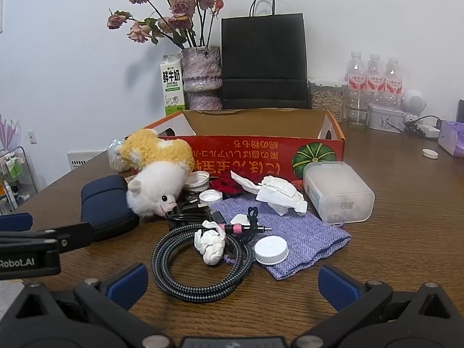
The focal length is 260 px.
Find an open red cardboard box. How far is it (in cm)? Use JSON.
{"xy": [251, 157], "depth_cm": 35.8}
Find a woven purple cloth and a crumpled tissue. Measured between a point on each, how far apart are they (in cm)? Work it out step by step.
Woven purple cloth: pixel (304, 231), depth ≈ 26.0 cm
Crumpled tissue: pixel (210, 243), depth ≈ 23.0 cm
Difference in the image plane ≈ 9.2 cm
Depth difference = 26.0 − 23.0 = 3.0 cm
Distance = √(difference in the image plane² + depth difference²) = √(9.2² + 3.0²) = 9.7 cm
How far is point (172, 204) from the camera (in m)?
0.300
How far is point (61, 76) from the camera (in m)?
1.024
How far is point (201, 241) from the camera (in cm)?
23.5
